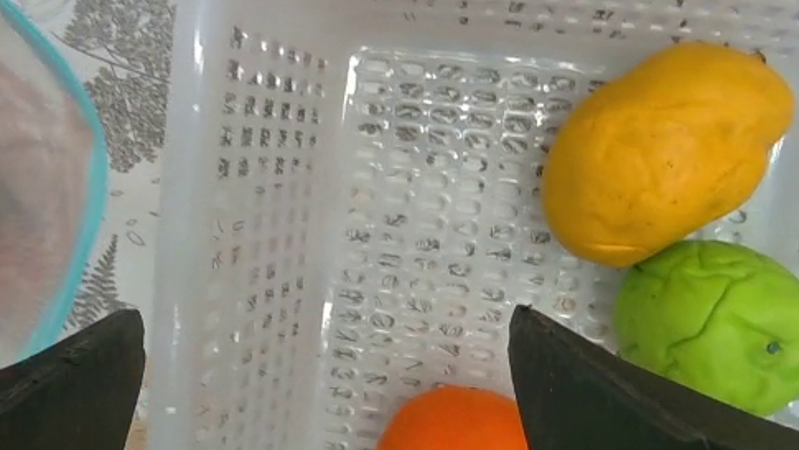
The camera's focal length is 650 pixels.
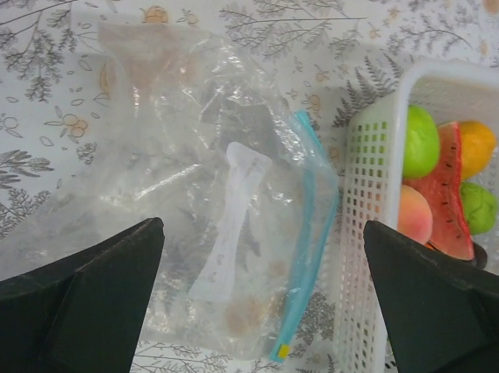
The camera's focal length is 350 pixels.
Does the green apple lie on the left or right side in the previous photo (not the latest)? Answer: right
